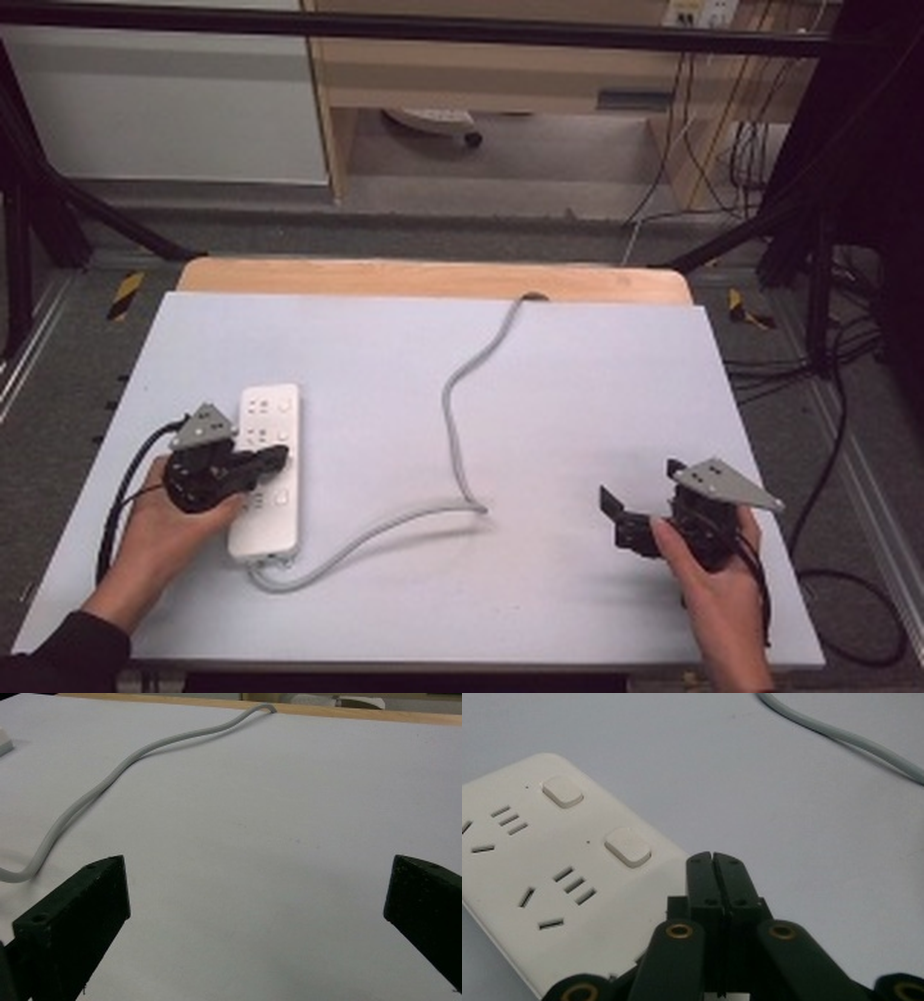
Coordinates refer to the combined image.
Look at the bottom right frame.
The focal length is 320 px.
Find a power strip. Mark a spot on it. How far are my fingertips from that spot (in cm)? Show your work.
Where the fingertips would meet: at (706, 884), depth ~ 11.4 cm
Power strip: at (536, 869), depth ~ 11.4 cm
Ahead = object depth - fingertip depth = 11.4 - 11.4 = 0.0 cm
Right of the fingertips ~ -6.1 cm
Down from the fingertips ~ -0.5 cm
Total distance = sqrt(ahead**2 + right**2 + down**2) = sqrt(0.0**2 + (-6.1)**2 + (-0.5)**2) = 6.1 cm
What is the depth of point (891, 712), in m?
0.283
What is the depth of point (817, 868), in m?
0.167
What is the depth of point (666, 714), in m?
0.242
